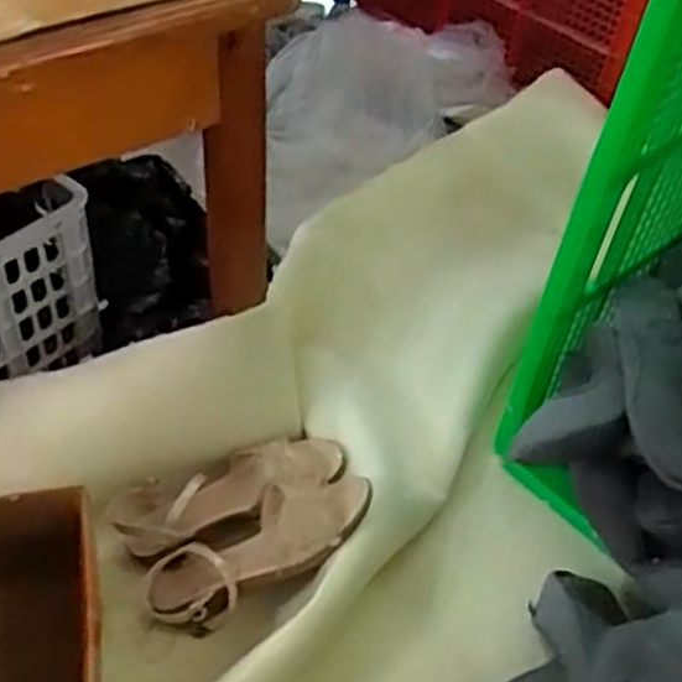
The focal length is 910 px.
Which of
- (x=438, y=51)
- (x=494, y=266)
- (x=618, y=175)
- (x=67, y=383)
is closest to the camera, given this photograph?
(x=618, y=175)

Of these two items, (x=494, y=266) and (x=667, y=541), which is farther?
(x=494, y=266)

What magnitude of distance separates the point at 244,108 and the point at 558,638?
591 millimetres

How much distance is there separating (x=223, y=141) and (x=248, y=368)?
0.273 m

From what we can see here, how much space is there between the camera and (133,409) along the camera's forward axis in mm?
955

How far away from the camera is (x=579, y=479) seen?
95.5cm

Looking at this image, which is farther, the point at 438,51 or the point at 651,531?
the point at 438,51

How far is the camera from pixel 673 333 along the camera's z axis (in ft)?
2.956

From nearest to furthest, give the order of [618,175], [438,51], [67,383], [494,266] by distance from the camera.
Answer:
[618,175] → [67,383] → [494,266] → [438,51]

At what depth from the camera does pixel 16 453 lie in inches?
37.24

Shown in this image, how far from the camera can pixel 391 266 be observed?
1.335 meters

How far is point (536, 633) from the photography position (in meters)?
0.926

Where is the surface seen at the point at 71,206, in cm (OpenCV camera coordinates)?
(-28.8, -14.4, 96.7)

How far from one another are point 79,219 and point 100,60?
368 millimetres

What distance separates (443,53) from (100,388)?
2.959 ft

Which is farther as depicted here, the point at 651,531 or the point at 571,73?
the point at 571,73

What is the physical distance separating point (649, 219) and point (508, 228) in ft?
1.604

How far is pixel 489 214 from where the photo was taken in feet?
4.657

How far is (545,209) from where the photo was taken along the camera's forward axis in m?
1.411

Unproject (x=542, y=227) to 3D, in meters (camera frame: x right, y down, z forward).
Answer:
(0.311, -0.175, 1.410)

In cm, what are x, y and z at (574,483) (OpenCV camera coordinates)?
(24.8, 15.1, 96.4)

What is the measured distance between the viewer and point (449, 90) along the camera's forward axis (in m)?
1.528

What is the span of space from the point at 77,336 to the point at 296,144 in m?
0.482
